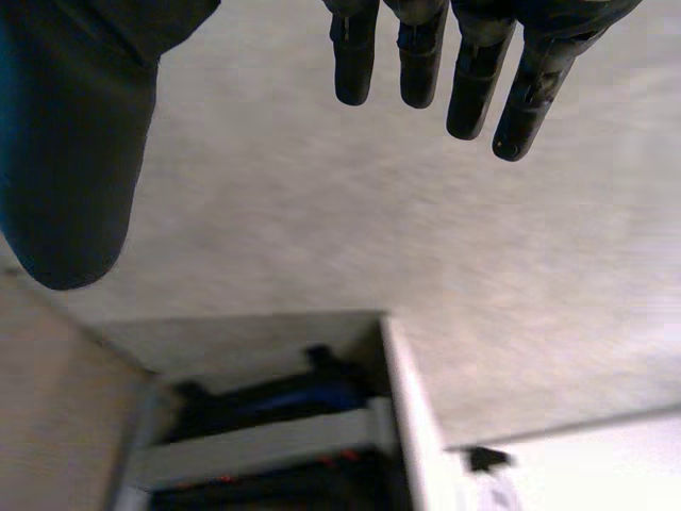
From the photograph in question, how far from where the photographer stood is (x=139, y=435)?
1.146 metres

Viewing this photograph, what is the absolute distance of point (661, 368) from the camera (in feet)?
4.717

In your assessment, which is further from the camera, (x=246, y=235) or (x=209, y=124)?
(x=246, y=235)

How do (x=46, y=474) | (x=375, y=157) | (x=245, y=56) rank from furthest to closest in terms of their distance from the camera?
(x=46, y=474)
(x=375, y=157)
(x=245, y=56)

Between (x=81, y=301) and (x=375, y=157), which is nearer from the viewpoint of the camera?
(x=375, y=157)

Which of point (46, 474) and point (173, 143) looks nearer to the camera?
point (173, 143)

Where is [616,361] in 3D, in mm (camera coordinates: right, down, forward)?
(933, 365, 1384)

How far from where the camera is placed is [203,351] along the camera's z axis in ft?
4.003

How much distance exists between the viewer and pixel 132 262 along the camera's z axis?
3.117 ft

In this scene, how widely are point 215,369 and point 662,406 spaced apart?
1.729m

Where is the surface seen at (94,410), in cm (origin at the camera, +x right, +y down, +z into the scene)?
(-63.1, 41.2, 108.1)

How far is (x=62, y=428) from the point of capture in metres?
0.985

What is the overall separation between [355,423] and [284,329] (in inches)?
12.95

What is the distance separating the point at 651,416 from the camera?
1.677 m

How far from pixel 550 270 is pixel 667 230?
0.265 meters

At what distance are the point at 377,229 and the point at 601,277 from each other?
24.55 inches

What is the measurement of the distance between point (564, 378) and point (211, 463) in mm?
1181

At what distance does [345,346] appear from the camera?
48.73 inches

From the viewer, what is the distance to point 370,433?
0.932 meters

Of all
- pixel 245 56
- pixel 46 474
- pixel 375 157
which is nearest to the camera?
pixel 245 56

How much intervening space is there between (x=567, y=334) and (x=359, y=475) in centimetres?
75.1

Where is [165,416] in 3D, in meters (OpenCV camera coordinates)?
(-0.520, 0.500, 1.263)

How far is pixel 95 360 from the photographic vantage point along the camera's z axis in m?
1.124
